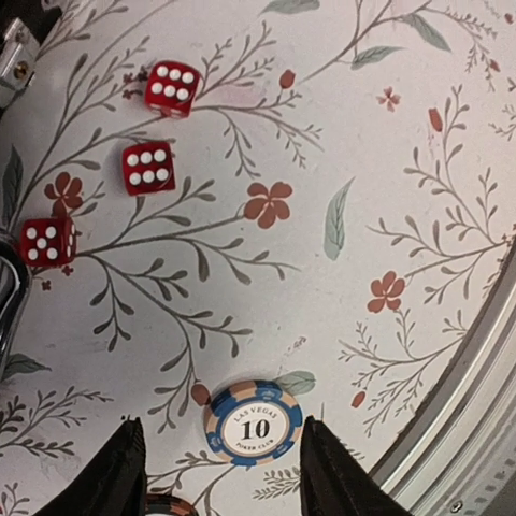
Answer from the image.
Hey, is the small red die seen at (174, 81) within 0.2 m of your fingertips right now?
yes
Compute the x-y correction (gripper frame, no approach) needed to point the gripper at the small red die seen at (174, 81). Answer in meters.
You'd move 0.016 m left and 0.090 m up.
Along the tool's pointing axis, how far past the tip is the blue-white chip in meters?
0.031 m or so.
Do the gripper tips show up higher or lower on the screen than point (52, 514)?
In the image, the gripper tips appear higher than point (52, 514).
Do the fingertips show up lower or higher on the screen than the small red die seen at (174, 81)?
In the image, the fingertips appear lower than the small red die seen at (174, 81).
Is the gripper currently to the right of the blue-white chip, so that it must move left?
no
